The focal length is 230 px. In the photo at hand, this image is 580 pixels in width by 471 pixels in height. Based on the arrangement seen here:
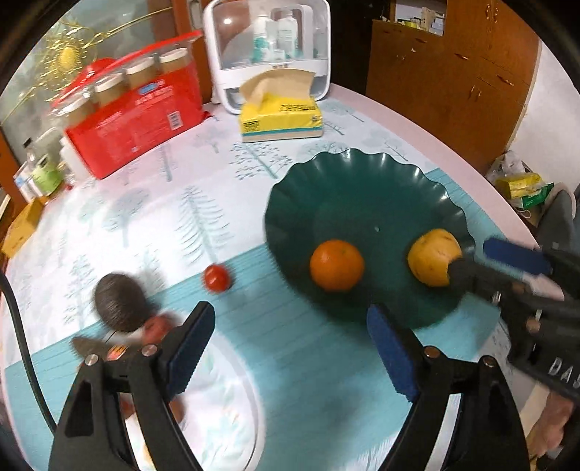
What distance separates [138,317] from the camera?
0.159 m

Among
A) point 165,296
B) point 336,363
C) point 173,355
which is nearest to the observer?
point 173,355

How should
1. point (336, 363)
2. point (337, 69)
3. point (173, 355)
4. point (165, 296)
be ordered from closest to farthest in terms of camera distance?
1. point (173, 355)
2. point (336, 363)
3. point (165, 296)
4. point (337, 69)

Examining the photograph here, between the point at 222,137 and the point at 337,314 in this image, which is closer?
the point at 337,314

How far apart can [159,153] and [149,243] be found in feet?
0.749

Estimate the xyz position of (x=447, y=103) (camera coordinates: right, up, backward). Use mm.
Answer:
(1120, 959, -1102)

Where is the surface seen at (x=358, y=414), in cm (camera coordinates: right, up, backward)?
(5.6, -14.5, -13.4)

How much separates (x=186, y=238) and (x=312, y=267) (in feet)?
0.502

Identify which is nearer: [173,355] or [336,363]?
[173,355]

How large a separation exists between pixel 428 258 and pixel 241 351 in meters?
0.181

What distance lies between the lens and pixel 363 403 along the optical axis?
0.140 metres

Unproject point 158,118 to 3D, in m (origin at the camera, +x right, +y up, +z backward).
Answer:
(-0.254, 0.231, -0.342)

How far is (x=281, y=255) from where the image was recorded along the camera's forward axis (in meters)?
0.198

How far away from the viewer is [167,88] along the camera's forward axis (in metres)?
0.308

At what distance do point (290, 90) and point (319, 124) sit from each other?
0.258 ft

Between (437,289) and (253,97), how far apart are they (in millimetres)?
367

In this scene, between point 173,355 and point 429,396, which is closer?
point 429,396

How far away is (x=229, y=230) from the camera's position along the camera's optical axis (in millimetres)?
248

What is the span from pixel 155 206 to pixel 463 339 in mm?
414

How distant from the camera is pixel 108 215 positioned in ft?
0.906

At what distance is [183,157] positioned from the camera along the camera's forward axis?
0.345 meters

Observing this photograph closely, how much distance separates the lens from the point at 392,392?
5.60 inches

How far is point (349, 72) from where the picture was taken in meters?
1.784
